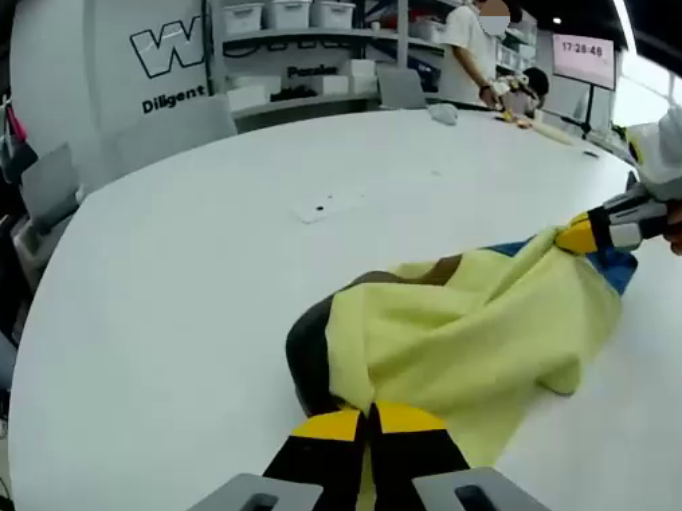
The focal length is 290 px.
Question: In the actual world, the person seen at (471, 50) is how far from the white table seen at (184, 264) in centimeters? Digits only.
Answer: 155

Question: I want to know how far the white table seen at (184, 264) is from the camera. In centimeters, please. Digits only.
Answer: 28

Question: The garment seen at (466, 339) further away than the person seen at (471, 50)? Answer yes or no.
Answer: No

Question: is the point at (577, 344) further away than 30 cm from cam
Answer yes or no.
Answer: No

